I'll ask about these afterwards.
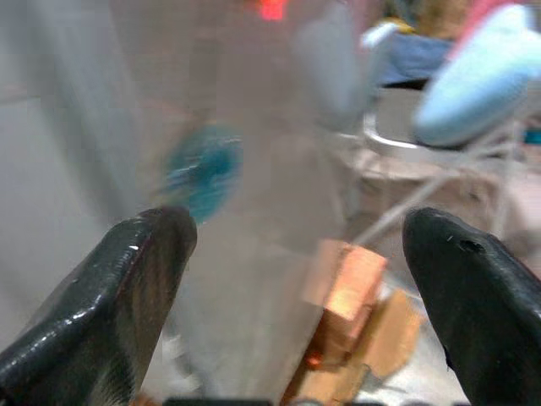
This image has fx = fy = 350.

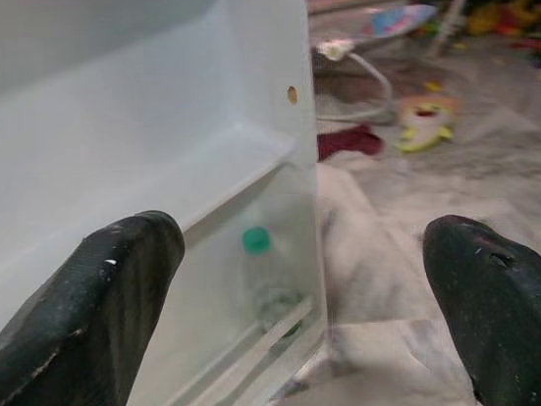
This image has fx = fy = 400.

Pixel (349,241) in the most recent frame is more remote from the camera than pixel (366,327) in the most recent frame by 19.8 centimeters.
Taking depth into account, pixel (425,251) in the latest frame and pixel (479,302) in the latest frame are 3.0 centimeters apart.
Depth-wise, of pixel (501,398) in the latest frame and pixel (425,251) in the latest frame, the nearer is pixel (501,398) in the latest frame.
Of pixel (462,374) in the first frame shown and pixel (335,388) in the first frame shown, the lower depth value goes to pixel (462,374) in the first frame shown.
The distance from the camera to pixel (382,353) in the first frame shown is 79.8 centimeters.
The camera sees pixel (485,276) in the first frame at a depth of 6.7 centimeters.
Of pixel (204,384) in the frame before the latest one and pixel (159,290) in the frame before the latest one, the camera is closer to pixel (159,290) in the frame before the latest one.
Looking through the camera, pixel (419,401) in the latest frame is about 77.4 centimeters away.
